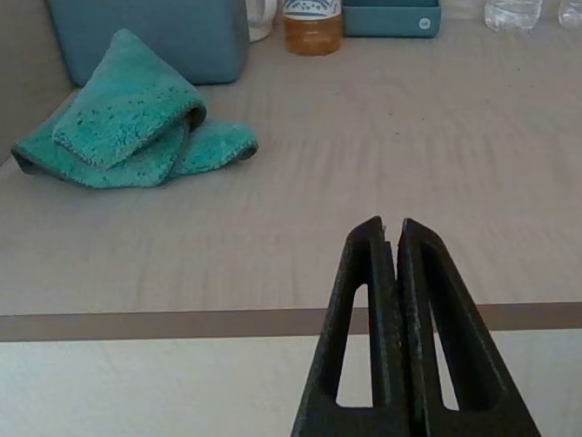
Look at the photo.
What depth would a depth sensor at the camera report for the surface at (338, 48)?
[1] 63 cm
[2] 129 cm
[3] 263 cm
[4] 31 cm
1
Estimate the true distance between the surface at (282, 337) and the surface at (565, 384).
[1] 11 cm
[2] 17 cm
2
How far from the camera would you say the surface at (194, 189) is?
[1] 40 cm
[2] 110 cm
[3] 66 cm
1
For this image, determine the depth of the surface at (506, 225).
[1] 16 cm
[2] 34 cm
2
